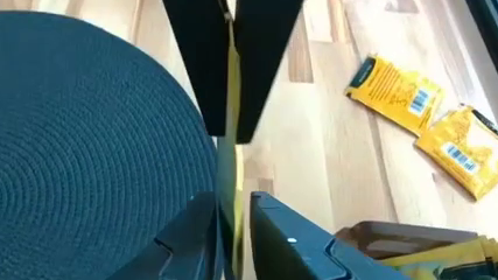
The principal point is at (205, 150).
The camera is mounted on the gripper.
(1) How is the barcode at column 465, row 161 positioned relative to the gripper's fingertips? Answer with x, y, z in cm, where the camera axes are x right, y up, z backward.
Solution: (20.5, 0.7, -19.8)
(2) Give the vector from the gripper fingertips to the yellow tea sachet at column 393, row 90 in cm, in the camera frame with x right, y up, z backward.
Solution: (16.2, 6.9, -23.0)
